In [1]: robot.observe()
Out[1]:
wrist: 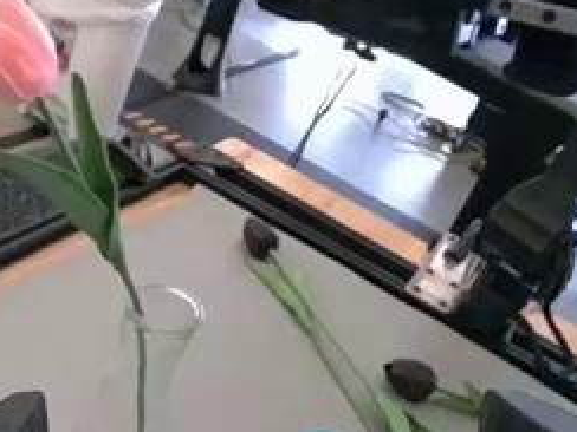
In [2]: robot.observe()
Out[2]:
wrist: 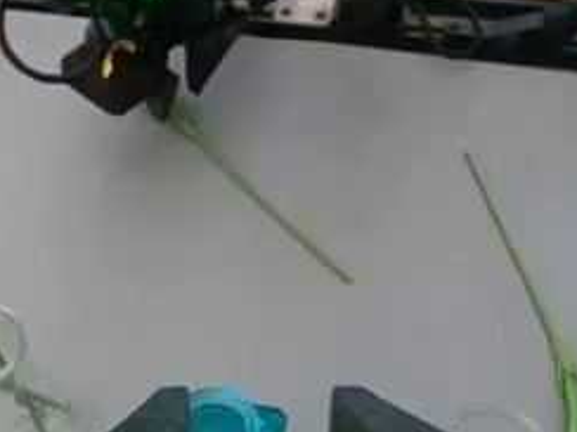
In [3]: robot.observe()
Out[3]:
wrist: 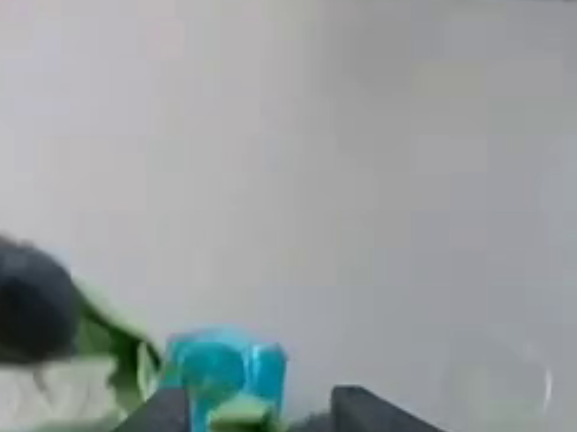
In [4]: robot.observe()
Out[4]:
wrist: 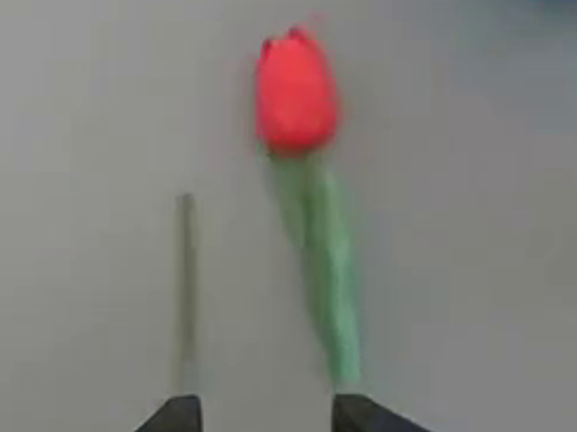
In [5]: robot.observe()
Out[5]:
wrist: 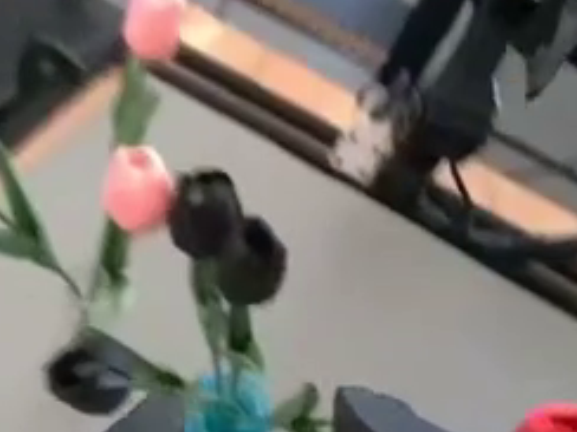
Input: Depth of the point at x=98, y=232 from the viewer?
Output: about 0.74 m
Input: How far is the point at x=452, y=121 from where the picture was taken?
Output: about 0.81 m
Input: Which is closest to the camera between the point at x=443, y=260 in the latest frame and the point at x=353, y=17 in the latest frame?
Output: the point at x=443, y=260 in the latest frame
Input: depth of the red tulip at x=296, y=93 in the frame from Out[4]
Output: about 0.31 m
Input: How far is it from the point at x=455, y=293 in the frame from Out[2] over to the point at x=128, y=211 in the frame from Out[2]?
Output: about 0.25 m
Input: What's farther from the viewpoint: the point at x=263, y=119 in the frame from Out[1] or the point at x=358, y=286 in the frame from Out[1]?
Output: the point at x=263, y=119 in the frame from Out[1]
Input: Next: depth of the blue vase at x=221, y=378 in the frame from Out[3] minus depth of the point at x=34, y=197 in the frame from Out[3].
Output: about -0.20 m
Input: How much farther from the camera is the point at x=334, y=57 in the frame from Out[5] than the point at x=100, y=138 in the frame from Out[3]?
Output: 2.07 m
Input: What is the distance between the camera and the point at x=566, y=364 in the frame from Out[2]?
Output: about 0.52 m
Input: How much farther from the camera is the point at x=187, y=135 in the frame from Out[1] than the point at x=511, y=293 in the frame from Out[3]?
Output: 2.52 m
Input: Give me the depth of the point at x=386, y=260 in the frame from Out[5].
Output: about 0.84 m
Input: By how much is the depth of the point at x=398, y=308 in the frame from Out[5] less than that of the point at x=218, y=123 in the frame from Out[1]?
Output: 2.46 m
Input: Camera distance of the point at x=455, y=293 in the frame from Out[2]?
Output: about 0.56 m
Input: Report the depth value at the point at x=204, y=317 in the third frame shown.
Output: about 0.52 m
